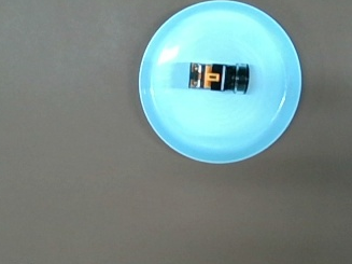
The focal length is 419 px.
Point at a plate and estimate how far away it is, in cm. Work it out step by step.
Location: (213, 127)
Edge pixels: (162, 139), (278, 23)
Size in the image = sqrt((278 - 162)^2 + (139 - 23)^2) = 164 px
Actual size ≈ 18.7 cm
Depth = focal length * actual size / size in the image = 419 * 18.7 / 164 = 47.8 cm
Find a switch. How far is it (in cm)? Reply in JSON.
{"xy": [220, 78], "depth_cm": 45.9}
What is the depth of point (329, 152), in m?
0.505
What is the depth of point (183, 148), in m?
0.497
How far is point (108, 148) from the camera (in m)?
0.514
